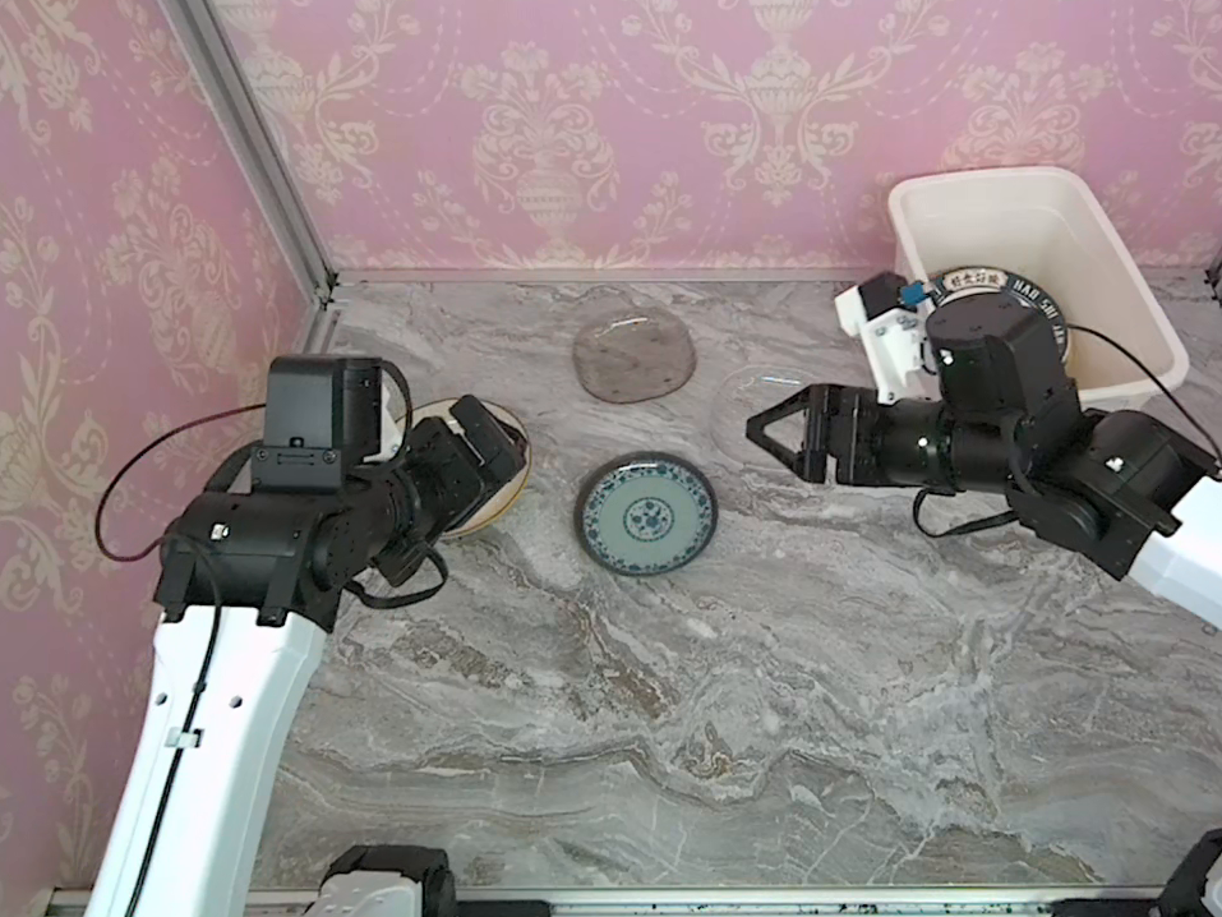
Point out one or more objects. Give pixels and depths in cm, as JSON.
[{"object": "grey smoked glass plate", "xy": [630, 354], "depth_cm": 115.8}]
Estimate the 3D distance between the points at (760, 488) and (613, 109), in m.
0.458
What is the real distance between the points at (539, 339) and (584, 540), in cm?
30.2
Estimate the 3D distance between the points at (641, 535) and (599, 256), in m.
0.423
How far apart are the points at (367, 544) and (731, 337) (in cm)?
69.9
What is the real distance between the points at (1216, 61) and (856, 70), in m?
0.392
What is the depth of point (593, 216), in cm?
120.0
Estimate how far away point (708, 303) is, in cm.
121.5
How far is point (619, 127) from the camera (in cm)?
109.8
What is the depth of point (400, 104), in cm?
107.7
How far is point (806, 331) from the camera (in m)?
1.187
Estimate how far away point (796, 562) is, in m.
0.980
